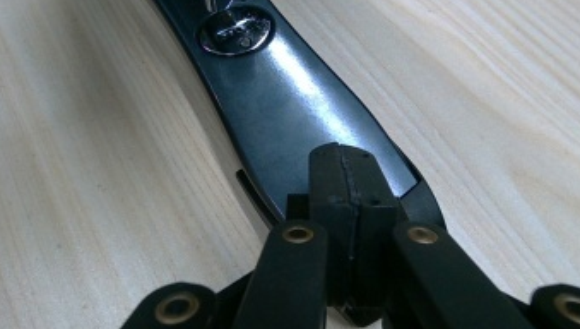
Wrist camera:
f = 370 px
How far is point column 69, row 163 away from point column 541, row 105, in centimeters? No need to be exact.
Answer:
18
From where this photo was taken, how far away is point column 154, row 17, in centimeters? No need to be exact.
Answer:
16
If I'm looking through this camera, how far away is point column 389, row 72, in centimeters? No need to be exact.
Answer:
15
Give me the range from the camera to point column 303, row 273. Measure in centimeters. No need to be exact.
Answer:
6
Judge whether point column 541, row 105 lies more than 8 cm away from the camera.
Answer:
Yes
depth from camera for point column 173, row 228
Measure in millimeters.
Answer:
124
